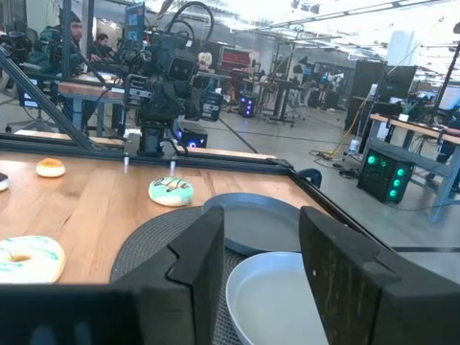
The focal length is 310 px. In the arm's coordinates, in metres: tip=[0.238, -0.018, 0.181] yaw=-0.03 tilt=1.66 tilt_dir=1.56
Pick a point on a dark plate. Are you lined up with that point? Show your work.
Dark plate: at (262, 218)
Where the gripper would land if it went straight down: below the image
Offset right in the image: about 0.080 m
Offset up in the image: about 0.408 m
Image right, in the arm's axes = (cos(yaw), sin(yaw)) = (cos(-0.03), sin(-0.03)) = (1.000, -0.030)
Image up, in the arm's axes = (-sin(yaw), cos(yaw)) = (0.030, 1.000)
Move = offset right * image right + offset up * image up = 0.080 * (1.000, -0.030) + 0.408 * (0.030, 1.000) = (0.092, 0.406) m
New position = tip + move = (0.238, -0.018) + (0.092, 0.406) = (0.330, 0.388) m
Length of the move = sqrt(0.092^2 + 0.406^2) = 0.416 m
Lined up (within 0.02 m)? 0.416 >= 0.02, so no
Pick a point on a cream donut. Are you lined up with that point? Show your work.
Cream donut: at (23, 260)
Where the gripper would land if it went straight down: below the image
Offset right in the image: about -0.195 m
Offset up in the image: about 0.179 m
Image right, in the arm's axes = (cos(yaw), sin(yaw)) = (cos(-0.03), sin(-0.03)) = (1.000, -0.030)
Image up, in the arm's axes = (-sin(yaw), cos(yaw)) = (0.030, 1.000)
Move = offset right * image right + offset up * image up = -0.195 * (1.000, -0.030) + 0.179 * (0.030, 1.000) = (-0.190, 0.185) m
New position = tip + move = (0.238, -0.018) + (-0.190, 0.185) = (0.048, 0.167) m
Length of the move = sqrt((-0.190)^2 + 0.185^2) = 0.265 m
Lined up (within 0.02 m)? 0.265 >= 0.02, so no
